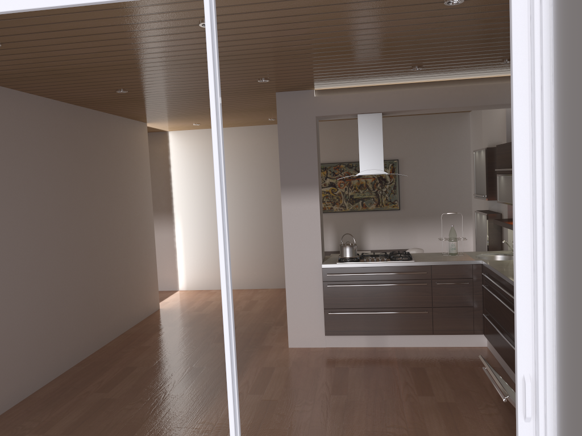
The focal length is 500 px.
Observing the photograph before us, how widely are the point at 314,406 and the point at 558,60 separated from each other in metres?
3.16

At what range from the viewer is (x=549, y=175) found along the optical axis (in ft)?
5.48

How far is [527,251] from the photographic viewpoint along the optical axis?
1750 mm

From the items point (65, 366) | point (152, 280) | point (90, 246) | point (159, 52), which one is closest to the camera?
point (159, 52)

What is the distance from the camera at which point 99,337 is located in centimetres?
569

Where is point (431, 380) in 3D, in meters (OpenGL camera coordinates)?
(1.22, -1.41, -4.38)

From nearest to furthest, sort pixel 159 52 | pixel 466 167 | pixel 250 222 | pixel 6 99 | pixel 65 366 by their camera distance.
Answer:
pixel 159 52
pixel 6 99
pixel 65 366
pixel 466 167
pixel 250 222

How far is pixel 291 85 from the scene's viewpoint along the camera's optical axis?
15.9 ft

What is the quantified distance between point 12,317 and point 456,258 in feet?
13.8

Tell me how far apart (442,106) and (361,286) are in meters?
1.98

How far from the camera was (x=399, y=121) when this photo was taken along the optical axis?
7912 millimetres

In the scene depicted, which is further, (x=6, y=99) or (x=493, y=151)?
(x=493, y=151)

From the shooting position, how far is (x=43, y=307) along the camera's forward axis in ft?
15.4

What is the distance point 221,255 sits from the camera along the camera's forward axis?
6.13 ft

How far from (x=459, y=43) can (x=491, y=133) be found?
2680 millimetres

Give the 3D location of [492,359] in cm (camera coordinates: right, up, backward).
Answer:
(192, -134, -479)

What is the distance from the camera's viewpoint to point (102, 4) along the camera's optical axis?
2.49m

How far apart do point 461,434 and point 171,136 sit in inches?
257

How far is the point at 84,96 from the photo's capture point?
16.1 feet

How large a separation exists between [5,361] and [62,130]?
2.28 metres

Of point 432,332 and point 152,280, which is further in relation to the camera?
point 152,280

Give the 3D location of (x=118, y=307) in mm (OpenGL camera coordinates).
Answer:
(-2106, -1093, -6152)
